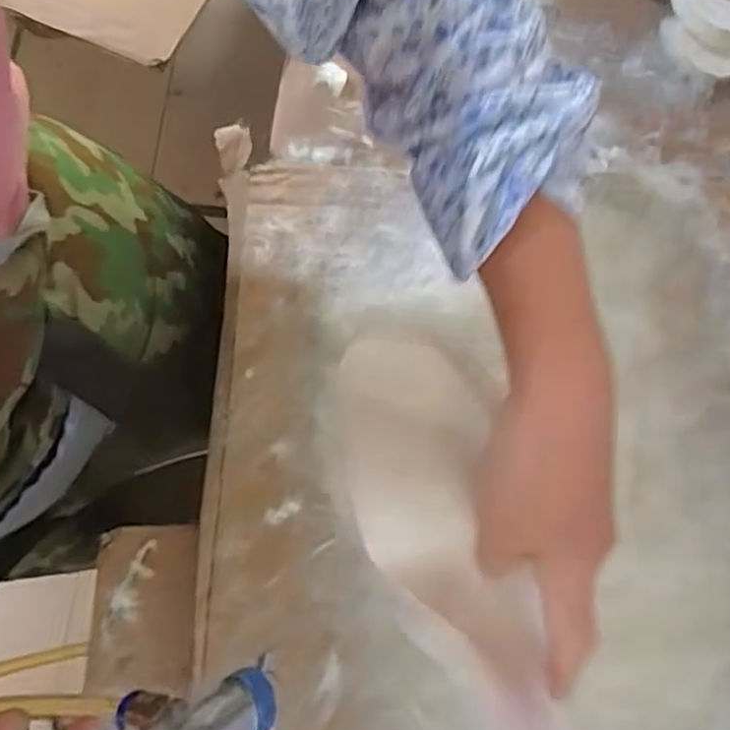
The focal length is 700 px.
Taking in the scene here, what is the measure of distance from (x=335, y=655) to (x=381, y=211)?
27.8cm

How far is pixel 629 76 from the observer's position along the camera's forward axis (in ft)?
1.636

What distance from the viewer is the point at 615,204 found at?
0.457 meters

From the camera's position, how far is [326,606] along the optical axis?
454 millimetres

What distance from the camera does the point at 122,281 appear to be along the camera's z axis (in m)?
0.460

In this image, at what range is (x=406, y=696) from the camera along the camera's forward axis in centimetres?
44.4

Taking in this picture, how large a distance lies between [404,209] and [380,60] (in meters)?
0.222

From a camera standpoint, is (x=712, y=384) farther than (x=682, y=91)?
No

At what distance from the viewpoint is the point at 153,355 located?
51.6cm

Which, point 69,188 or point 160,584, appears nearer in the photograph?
point 69,188

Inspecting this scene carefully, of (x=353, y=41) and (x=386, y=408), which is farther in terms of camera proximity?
(x=386, y=408)

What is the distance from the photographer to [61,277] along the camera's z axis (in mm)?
398

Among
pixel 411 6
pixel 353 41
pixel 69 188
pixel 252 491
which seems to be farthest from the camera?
pixel 252 491

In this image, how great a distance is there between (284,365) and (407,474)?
0.548ft

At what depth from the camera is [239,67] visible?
126.3 centimetres

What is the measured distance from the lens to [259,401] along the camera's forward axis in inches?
18.42

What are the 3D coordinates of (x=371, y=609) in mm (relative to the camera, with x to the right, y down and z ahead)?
(7, 140, 449)

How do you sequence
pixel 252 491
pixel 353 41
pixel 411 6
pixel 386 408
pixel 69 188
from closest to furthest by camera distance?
pixel 411 6
pixel 353 41
pixel 386 408
pixel 69 188
pixel 252 491

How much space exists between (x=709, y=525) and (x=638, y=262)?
174 millimetres

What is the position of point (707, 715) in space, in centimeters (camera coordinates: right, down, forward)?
(20.6, 20.5, 43.5)

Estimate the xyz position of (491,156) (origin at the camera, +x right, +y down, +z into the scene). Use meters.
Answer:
(0.044, -0.073, 0.233)

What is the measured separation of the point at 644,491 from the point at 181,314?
0.350m

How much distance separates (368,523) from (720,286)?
28.5 cm
